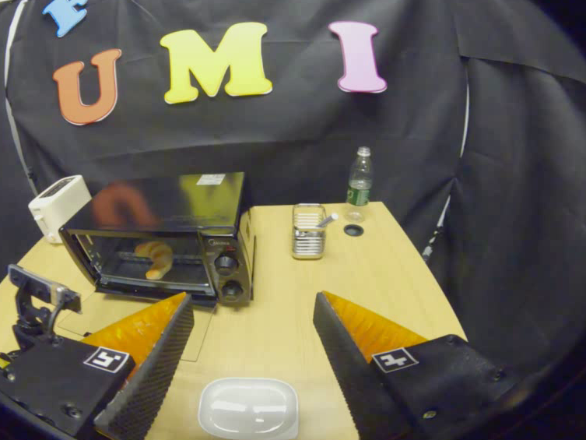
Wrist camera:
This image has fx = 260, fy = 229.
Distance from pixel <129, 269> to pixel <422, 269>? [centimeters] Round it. I'd say 63 centimeters.
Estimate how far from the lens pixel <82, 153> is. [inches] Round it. I'd estimate 25 inches.
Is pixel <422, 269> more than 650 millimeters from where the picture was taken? No
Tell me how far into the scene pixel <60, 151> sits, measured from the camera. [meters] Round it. Approximately 0.59 meters.
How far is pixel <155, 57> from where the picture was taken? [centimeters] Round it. About 54 centimeters from the camera.
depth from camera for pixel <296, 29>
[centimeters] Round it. Close to 56 centimeters.
